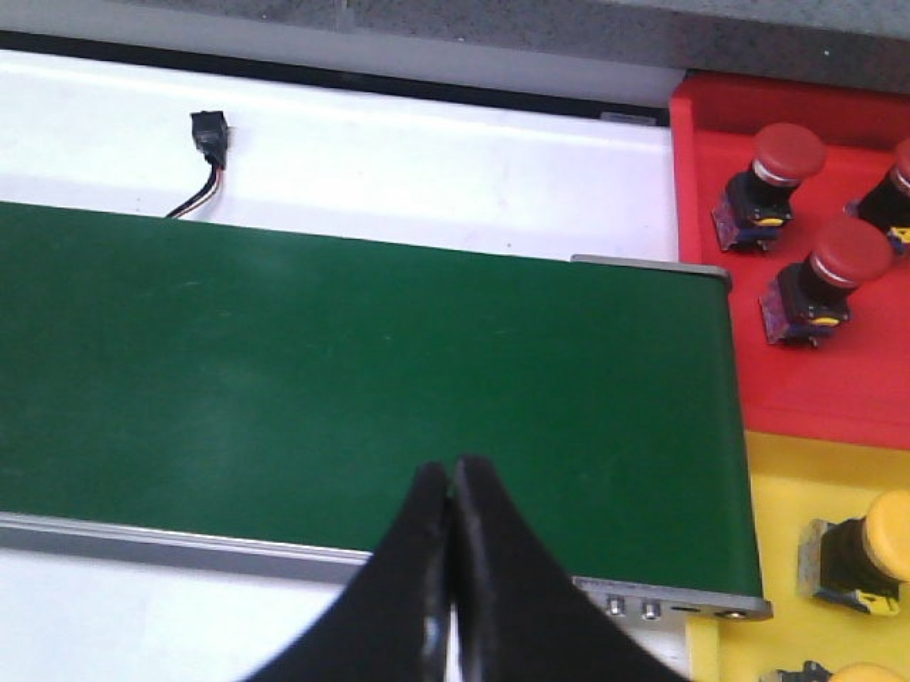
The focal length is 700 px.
### Is the yellow button at pixel <886, 539> inside a full-height crop that spans from the image's left edge to the gripper?
No

### If I draw an arrow from the red button at pixel <791, 152> to the gripper, does it point left or right?
Left

### A card covers exactly one half of the image, left or right. Which half must it be if the part of the yellow tray at pixel <804, 479> is hidden?
Right

### If this image were displayed normally, would the part of the red tray at pixel <839, 391> show up on the left or right half?
Right

